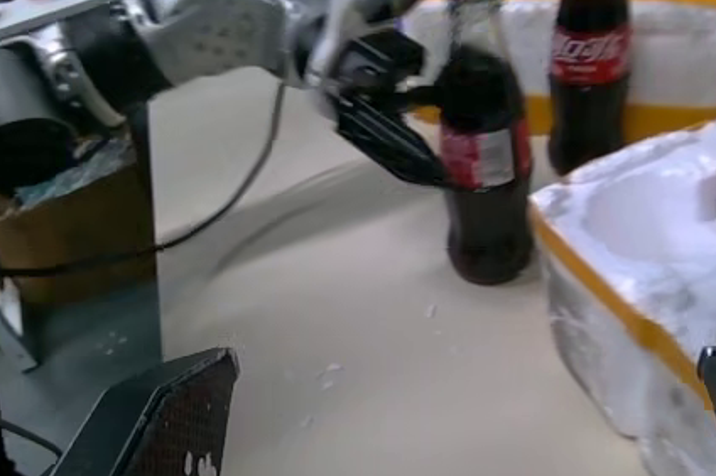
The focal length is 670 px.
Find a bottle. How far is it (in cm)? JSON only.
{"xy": [591, 34], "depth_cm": 40.5}
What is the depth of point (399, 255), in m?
0.465
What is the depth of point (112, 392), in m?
0.077
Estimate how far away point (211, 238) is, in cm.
51.8
